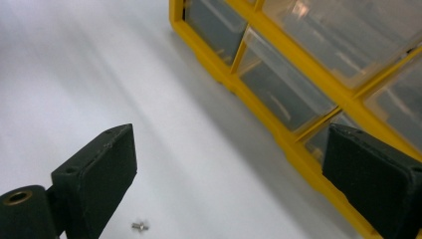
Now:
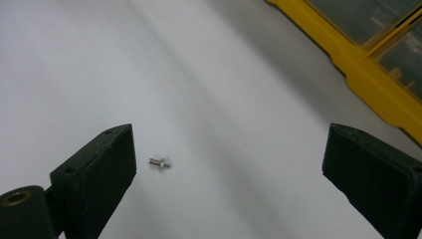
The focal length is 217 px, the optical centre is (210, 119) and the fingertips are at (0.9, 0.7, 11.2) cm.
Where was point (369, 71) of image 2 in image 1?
[298, 152]
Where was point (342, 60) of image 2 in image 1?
[281, 141]
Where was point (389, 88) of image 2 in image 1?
[312, 164]
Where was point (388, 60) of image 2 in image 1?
[311, 143]
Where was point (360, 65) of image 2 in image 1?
[292, 147]
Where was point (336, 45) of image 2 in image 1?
[275, 130]
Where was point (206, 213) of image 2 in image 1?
out of view
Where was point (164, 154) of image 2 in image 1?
[143, 218]
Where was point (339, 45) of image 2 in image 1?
[277, 130]
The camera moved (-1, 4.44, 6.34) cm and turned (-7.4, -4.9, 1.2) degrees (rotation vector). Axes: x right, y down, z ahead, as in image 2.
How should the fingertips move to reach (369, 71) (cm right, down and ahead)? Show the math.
In image 1: (298, 152)
Lens distortion: small
Without the rotation = (298, 152) rotated by (7.4, 4.9, -1.2) degrees = (320, 122)
Parallax in y = 122 − 71 = 51 px
Pixels from centre = 122 − 119 = 3 px
Depth = (focal length × move down − pixels from centre × move ahead) / parallax = (217 × 4.44 − 3 × 6.34) / 51 = (963.48 − 19.02) / 51 = 944.46 / 51 = 18.5 cm
Right of the camera = (x − centre x) × depth / focal length = (369 − 210) × 18.5 / 217 = 13.6 cm
Down from the camera = (y − centre y) × depth / focal length = (71 − 119) × 18.5 / 217 = -4.1 cm
From the fingertips = (right, down, depth) − fingertips = (13.6, -4.1, 18.5) − (0.9, 0.7, 11.2) = (12.7, -4.8, 7.3) cm
Between the fingers? no
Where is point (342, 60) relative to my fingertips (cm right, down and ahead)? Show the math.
In image 1: (281, 141)
Lens distortion: small
Without the rotation = (281, 141) rotated by (7.4, 4.9, -1.2) degrees = (302, 111)
Parallax in y = 111 − 60 = 51 px
Pixels from centre = 111 − 119 = -8 px
Depth = (focal length × move down − pixels from centre × move ahead) / parallax = (217 × 4.44 − (-8) × 6.34) / 51 = (963.48 − (-50.72)) / 51 = 1014.2 / 51 = 19.9 cm
Right of the camera ≈ 12.3 cm
Down from the camera ≈ -5.4 cm
From the fingertips = (right, down, depth) − fingertips = (12.3, -5.4, 19.9) − (0.9, 0.7, 11.2) = (11.4, -6.1, 8.7) cm
Between the fingers? no
